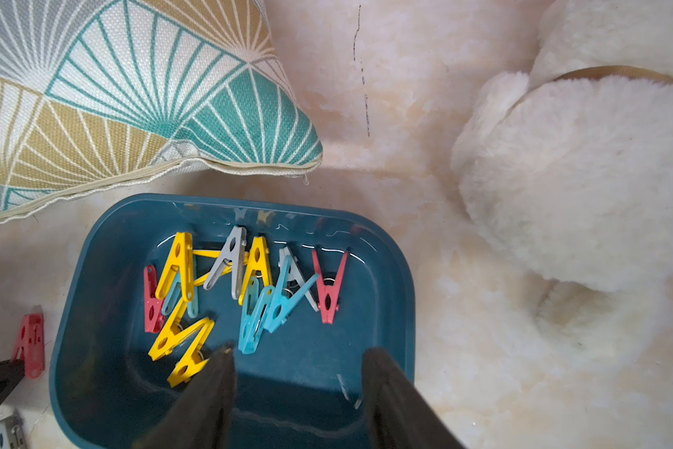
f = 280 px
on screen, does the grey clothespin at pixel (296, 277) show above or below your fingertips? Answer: The grey clothespin at pixel (296, 277) appears above the fingertips in the image.
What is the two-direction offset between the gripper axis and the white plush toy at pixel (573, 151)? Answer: You'd move 141 mm to the right and 49 mm up.
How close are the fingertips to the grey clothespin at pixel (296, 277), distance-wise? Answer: Something like 144 mm.
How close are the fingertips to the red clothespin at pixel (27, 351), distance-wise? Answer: Something like 328 mm.
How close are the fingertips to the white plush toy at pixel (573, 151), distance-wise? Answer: Something like 170 mm.
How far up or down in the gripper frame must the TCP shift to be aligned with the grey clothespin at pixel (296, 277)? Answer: The up/down move of the end effector in its own frame that lines it up with the grey clothespin at pixel (296, 277) is 65 mm down.
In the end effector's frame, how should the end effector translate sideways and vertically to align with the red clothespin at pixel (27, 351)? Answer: In the tool frame, pointing the fingers straight at the red clothespin at pixel (27, 351) calls for a shift of 263 mm to the left and 149 mm down.
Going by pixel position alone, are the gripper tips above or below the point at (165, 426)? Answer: In the shot, the gripper tips are above the point at (165, 426).
